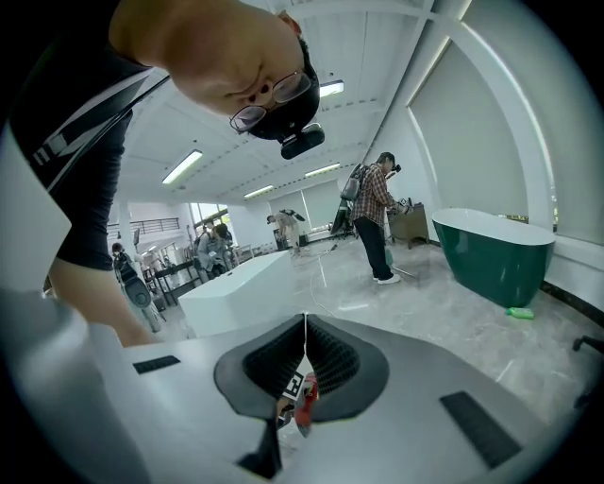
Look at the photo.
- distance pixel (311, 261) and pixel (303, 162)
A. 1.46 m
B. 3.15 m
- B
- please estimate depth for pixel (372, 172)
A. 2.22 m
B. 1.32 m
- B
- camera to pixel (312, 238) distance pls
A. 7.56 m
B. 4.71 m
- B
